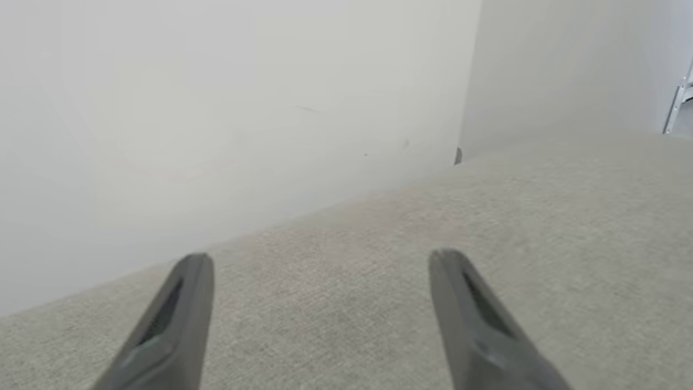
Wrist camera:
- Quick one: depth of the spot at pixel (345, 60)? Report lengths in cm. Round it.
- approximately 52 centimetres
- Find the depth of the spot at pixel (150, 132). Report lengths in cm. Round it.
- approximately 41 centimetres
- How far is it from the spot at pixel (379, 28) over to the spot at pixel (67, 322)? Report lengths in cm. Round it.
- approximately 40 centimetres
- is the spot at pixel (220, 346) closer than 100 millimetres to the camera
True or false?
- false
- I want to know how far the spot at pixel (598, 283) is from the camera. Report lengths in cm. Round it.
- approximately 28 centimetres
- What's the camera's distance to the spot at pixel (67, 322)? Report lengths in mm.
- approximately 246 millimetres
